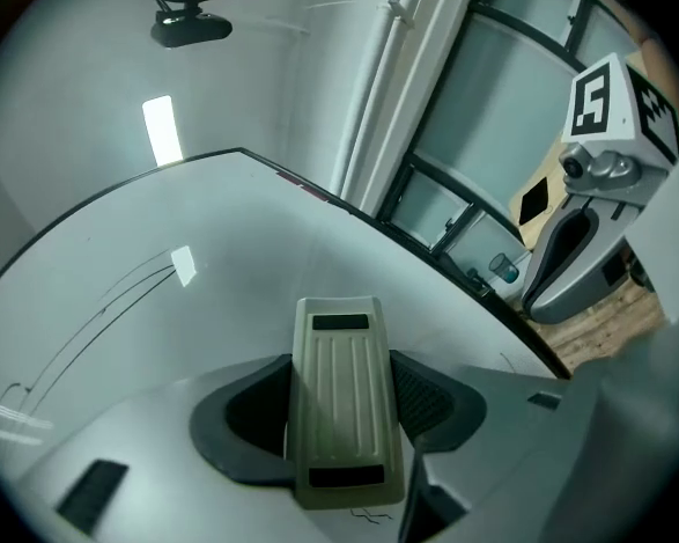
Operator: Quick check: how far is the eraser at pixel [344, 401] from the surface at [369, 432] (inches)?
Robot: 0.9 in.
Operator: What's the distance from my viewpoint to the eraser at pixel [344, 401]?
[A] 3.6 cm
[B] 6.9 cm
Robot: B
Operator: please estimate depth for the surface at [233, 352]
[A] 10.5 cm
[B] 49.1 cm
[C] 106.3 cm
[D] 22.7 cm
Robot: A
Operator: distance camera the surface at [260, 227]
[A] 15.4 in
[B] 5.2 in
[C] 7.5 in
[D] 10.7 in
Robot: C
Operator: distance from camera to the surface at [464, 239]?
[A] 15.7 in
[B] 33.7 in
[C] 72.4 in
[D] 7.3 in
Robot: C
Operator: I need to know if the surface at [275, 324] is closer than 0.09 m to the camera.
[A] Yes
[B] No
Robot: B
